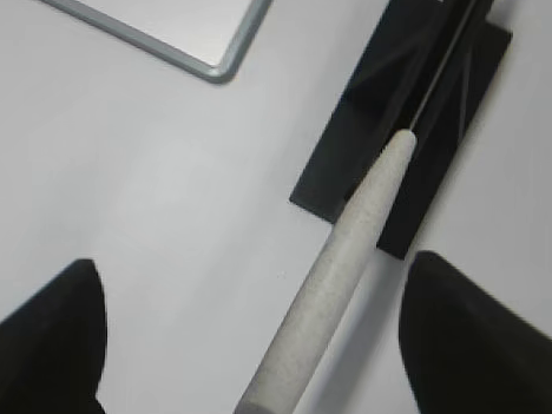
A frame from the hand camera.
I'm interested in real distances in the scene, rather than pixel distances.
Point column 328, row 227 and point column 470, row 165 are 0.095 m apart.
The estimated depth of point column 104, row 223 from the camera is 0.372 m.
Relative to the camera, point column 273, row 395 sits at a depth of 0.213 m.
